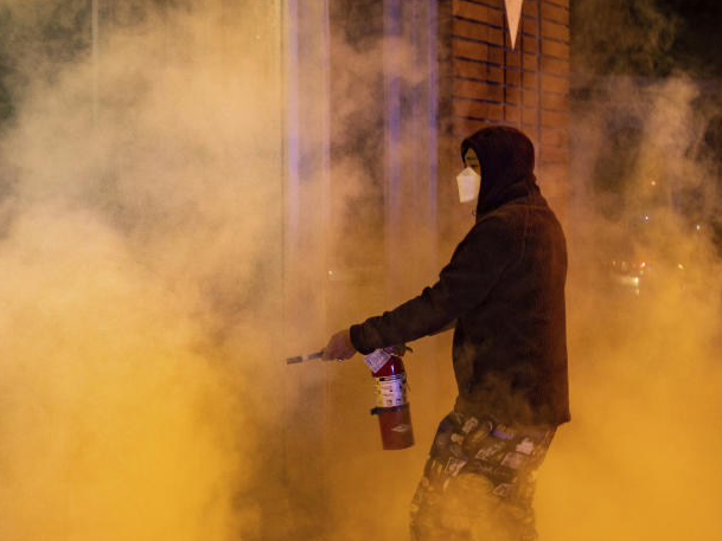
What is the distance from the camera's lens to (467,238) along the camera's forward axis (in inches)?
91.8

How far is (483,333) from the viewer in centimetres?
236

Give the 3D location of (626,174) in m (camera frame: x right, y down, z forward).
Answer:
(5.82, -2.10, 18.72)

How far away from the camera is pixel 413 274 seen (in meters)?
3.69

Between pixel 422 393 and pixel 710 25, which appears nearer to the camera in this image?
pixel 422 393

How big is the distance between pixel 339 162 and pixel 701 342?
327cm

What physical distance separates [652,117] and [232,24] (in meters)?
18.4

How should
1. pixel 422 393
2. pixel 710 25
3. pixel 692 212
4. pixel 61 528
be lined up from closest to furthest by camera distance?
pixel 61 528, pixel 422 393, pixel 710 25, pixel 692 212

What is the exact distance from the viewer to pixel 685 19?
10.6 meters

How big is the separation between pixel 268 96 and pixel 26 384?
5.05 ft

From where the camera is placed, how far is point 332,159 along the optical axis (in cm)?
355

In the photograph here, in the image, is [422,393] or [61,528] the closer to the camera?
[61,528]

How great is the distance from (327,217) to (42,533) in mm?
1698

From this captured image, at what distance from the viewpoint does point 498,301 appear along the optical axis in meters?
2.34

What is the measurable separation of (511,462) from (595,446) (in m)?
1.94

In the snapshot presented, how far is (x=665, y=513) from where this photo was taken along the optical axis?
12.3ft

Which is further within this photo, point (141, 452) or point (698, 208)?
point (698, 208)

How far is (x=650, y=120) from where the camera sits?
19824 millimetres

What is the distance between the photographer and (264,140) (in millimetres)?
3484

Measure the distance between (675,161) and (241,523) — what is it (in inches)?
773

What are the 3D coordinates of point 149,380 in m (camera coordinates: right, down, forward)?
(-0.88, 0.46, 3.39)

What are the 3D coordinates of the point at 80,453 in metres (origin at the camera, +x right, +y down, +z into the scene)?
(-1.14, 0.75, 3.27)

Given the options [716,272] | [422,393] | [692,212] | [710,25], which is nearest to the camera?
[422,393]
